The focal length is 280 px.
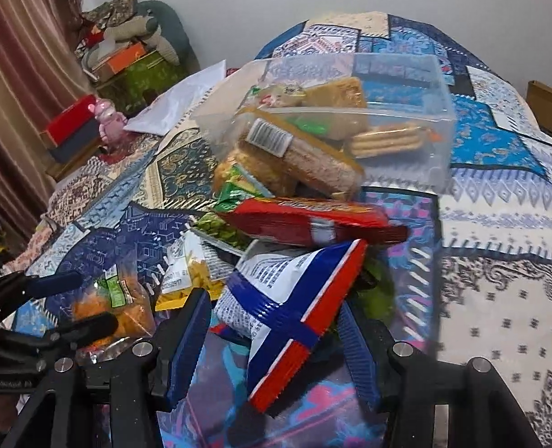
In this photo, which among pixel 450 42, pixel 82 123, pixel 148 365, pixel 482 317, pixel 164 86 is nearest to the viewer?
pixel 148 365

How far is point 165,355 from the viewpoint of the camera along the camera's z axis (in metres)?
0.073

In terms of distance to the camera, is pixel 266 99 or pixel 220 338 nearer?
pixel 220 338

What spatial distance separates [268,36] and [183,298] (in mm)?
1558

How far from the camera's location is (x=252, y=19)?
1233 millimetres

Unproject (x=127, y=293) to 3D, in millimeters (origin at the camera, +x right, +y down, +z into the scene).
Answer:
(-109, 51, 181)

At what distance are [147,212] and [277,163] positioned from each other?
0.570 feet

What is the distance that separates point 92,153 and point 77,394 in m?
1.183

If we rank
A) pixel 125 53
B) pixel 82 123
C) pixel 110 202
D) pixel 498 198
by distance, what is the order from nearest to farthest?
pixel 498 198, pixel 110 202, pixel 82 123, pixel 125 53

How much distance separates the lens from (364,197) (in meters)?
0.236

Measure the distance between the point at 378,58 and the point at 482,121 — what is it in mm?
163

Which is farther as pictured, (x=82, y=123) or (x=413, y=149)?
(x=82, y=123)

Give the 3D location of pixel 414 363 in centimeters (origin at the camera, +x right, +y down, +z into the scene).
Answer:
(4.1, 4.0, 6.7)

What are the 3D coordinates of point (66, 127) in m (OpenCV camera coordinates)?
(-0.849, -0.398, 0.854)

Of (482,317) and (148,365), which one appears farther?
(482,317)

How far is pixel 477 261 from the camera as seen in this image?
0.158 metres

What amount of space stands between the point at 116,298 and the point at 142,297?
0.022 metres

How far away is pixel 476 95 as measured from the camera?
356 millimetres

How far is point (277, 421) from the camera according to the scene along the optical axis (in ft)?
0.406

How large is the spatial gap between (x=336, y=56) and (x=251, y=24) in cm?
132.1

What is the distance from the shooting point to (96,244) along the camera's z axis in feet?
0.984

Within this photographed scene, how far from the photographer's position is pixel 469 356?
0.408ft

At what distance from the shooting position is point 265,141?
208 mm
